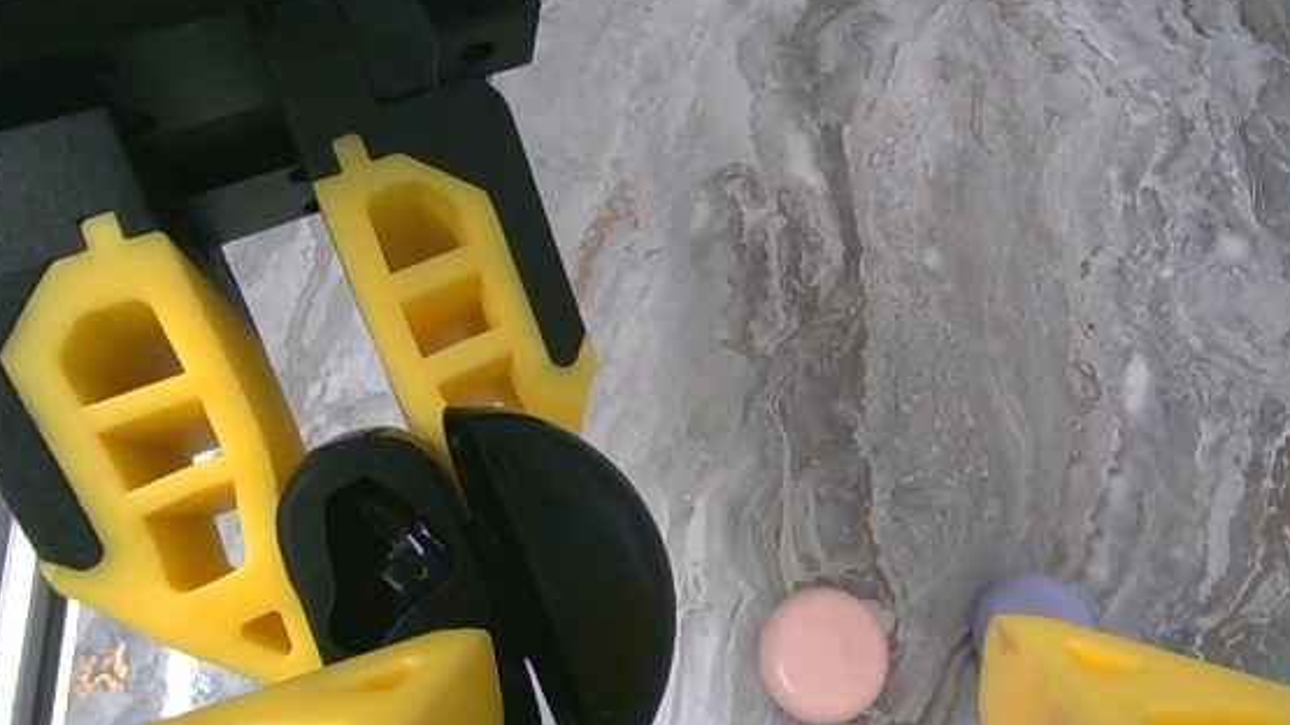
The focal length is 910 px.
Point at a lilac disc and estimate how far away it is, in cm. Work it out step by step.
Position in the image: (1030, 593)
Edge pixels: (974, 618), (1078, 594)
Span in the image = √((1078 − 974)² + (618 − 594)²) = 107 px
Actual span ≈ 4.4 cm
Distance = focal length × actual span / span in the image = 910 × 4.4 / 107 = 37.4 cm
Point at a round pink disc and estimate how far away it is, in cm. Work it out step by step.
Position in the image: (823, 647)
Edge pixels: (823, 589), (823, 723)
Span in the image = 723 − 589 = 134 px
Actual span ≈ 4.8 cm
Distance = focal length × actual span / span in the image = 910 × 4.8 / 134 = 32.6 cm
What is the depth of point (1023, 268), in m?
0.454
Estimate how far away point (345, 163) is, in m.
0.112
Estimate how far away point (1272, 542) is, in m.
0.407
